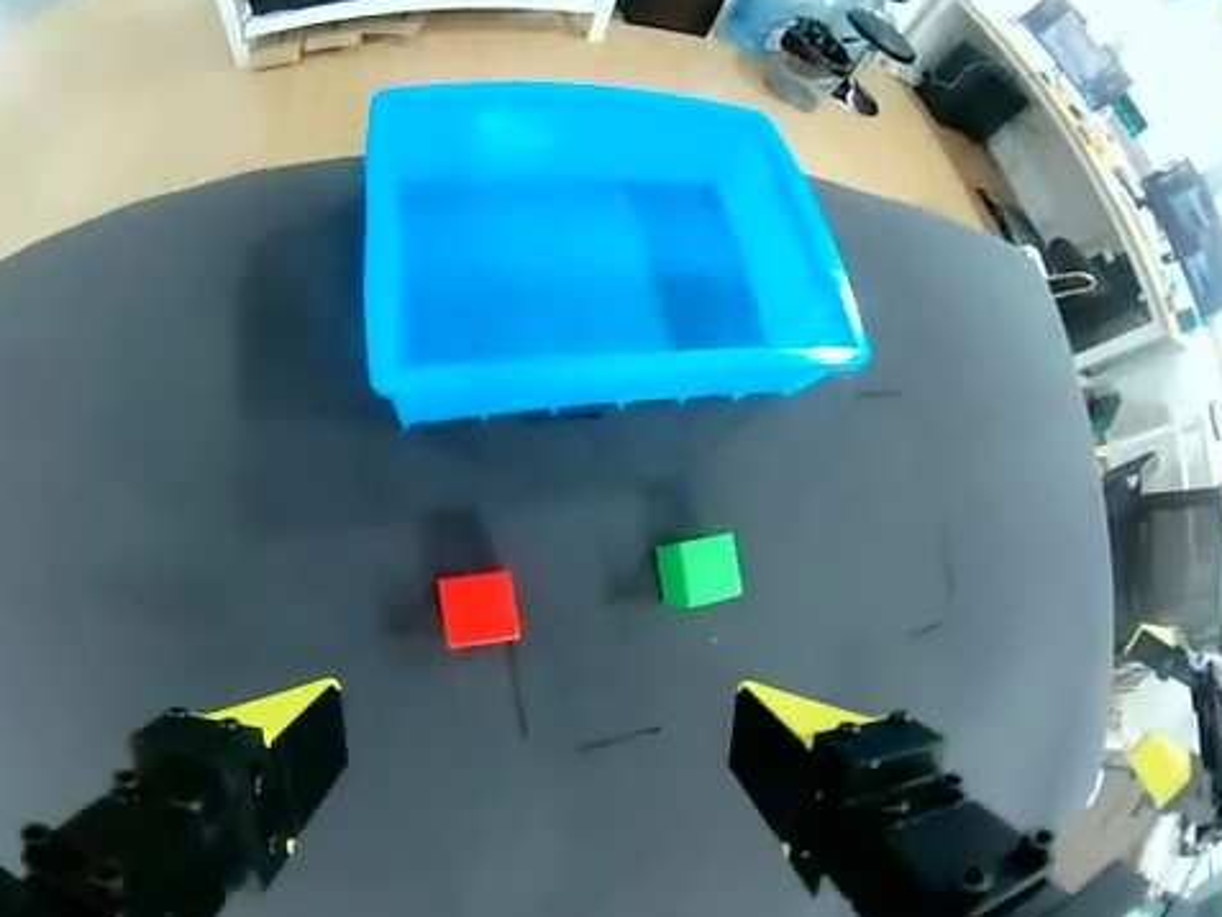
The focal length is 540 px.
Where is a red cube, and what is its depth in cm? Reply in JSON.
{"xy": [480, 610], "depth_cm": 21.7}
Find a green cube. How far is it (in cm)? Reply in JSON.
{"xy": [698, 567], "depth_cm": 23.2}
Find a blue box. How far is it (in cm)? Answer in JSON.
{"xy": [590, 247], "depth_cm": 27.8}
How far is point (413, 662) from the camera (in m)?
0.23
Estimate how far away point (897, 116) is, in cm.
146.6
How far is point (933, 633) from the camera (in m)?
0.28
